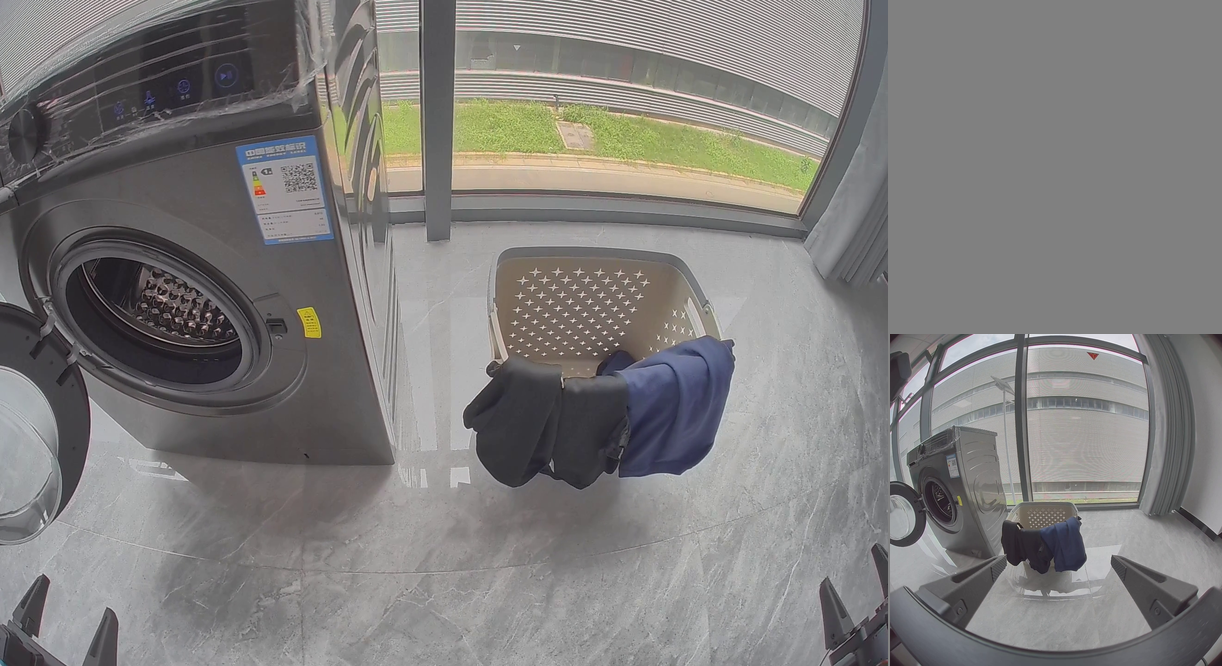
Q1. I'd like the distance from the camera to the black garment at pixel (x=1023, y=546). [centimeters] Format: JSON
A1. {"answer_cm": 52.3}

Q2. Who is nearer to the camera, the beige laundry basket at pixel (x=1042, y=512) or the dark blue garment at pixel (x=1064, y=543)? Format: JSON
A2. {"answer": "dark blue garment"}

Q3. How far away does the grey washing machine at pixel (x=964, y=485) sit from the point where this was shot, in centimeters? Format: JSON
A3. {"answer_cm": 44.4}

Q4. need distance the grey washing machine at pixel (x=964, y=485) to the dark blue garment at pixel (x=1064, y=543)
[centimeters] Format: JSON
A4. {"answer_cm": 54.6}

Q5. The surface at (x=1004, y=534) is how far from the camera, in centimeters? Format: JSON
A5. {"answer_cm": 51.5}

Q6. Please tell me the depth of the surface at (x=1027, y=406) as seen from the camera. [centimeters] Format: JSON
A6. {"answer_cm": 90.3}

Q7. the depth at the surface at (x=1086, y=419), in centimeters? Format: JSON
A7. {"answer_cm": 96.9}

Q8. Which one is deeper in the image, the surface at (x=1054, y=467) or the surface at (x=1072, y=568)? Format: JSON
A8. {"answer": "surface at (x=1054, y=467)"}

